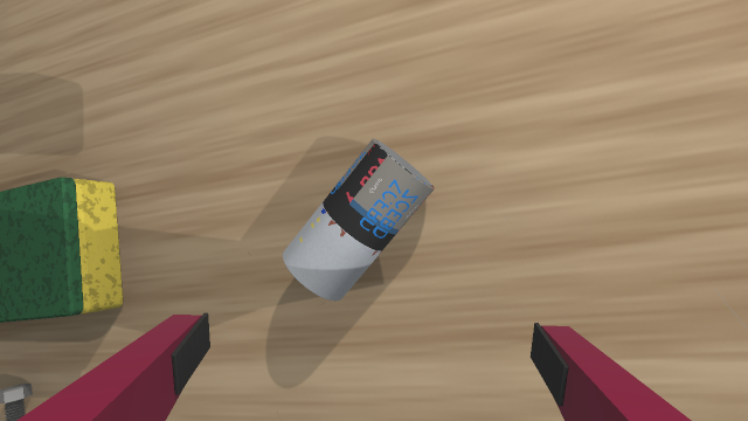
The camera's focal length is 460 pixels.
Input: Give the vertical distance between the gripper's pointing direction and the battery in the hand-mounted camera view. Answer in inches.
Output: 0.6 inches up
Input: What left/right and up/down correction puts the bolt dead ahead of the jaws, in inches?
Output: 6.6 inches to the left, then 3.4 inches down
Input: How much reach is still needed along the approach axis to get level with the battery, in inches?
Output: Approximately 1.6 inches
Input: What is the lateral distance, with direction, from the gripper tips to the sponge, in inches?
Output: 5.0 inches to the left
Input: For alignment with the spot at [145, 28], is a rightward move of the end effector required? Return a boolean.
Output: False
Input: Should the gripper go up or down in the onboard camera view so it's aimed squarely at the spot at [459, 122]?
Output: Up
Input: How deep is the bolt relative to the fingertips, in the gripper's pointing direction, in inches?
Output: Approximately 3.6 inches
